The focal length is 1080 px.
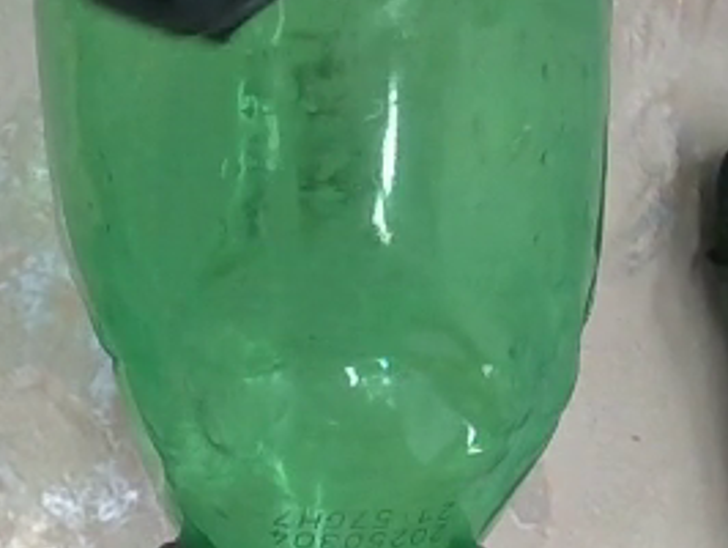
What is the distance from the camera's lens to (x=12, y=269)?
0.240m

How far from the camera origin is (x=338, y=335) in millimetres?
97

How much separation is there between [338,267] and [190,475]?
0.026m

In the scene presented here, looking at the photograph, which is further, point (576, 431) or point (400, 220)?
point (576, 431)

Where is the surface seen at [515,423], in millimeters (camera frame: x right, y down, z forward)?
(16, 15, 110)

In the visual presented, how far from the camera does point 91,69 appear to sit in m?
0.097

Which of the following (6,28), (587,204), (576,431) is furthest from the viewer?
(576,431)

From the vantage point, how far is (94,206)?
101 millimetres

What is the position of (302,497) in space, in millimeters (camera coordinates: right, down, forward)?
(-6, 21, 102)

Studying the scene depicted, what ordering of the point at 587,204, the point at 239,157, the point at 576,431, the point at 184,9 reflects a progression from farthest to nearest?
the point at 576,431 > the point at 587,204 > the point at 239,157 > the point at 184,9

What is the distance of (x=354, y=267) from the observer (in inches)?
3.78

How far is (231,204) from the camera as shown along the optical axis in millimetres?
95

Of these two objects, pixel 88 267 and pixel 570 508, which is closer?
pixel 88 267

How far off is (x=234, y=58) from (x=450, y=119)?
0.020m

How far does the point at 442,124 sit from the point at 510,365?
0.025 m

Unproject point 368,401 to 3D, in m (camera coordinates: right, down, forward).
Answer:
(0.000, 0.012, 0.099)

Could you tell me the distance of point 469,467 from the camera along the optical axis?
0.107 meters

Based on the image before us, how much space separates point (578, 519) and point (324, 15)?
0.235 meters

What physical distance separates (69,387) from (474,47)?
0.567 ft

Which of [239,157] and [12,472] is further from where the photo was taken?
[12,472]

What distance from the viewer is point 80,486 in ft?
0.815

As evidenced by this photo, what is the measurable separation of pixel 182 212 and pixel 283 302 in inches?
0.47

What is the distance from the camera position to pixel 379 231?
3.78 inches
